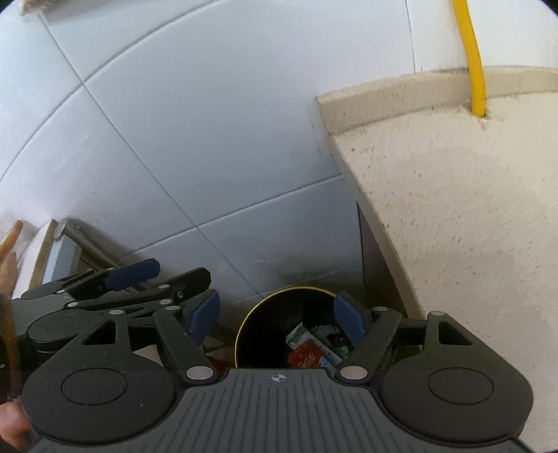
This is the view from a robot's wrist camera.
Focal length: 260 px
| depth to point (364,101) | 23.0 cm |
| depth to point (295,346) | 53.5 cm |
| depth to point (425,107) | 23.4 cm |
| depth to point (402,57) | 20.3 cm |
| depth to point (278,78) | 21.6 cm |
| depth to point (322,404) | 4.6 cm |
